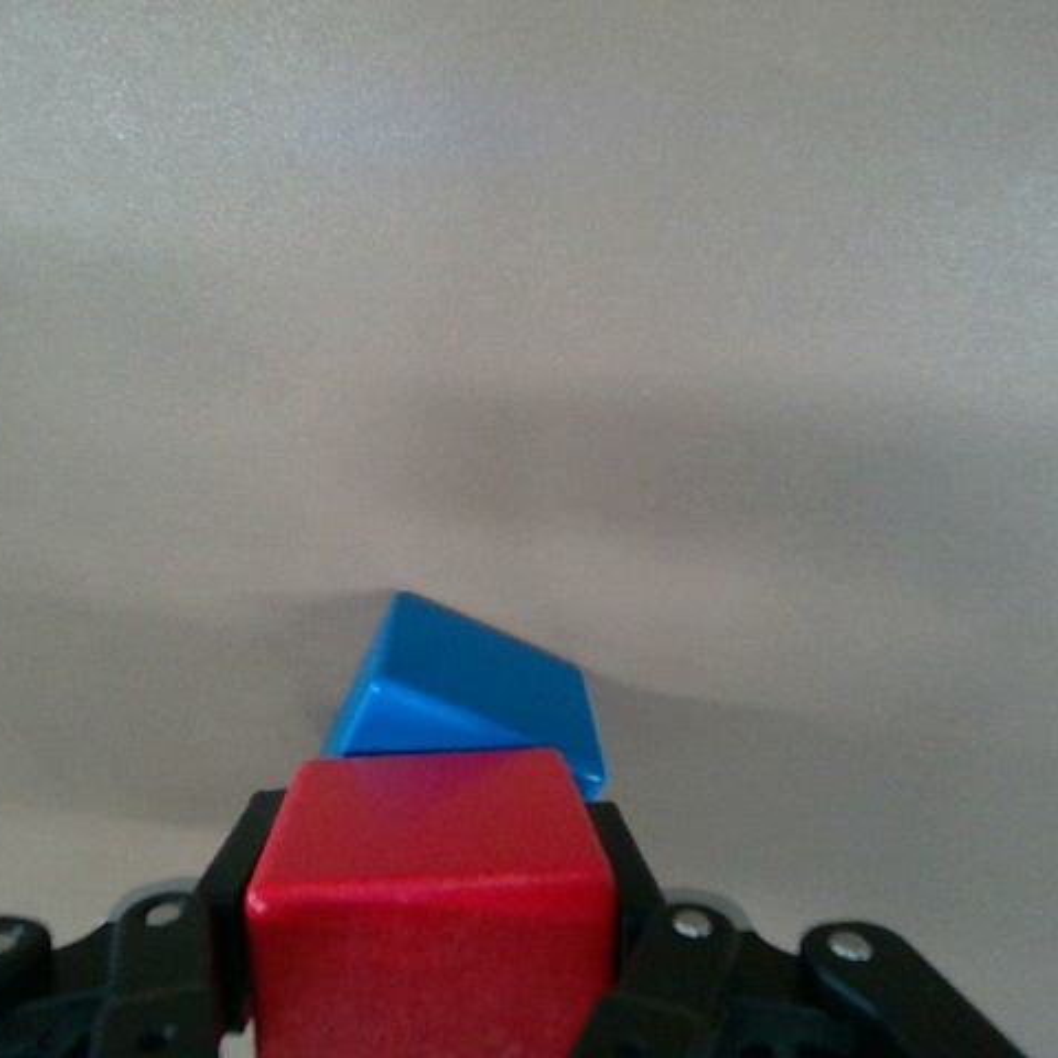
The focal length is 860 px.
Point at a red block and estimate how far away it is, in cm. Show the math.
Location: (430, 898)
Edge pixels: (247, 903), (613, 903)
Size in the image = 613 - 247 = 366 px
Physical size ≈ 5.1 cm
Distance from the camera = focal length * physical size / size in the image = 860 * 5.1 / 366 = 12.0 cm
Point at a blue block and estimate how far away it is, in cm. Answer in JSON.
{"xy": [444, 684], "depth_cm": 16.8}
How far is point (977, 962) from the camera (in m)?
0.232
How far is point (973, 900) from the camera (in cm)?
22.7
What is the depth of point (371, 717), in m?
0.160
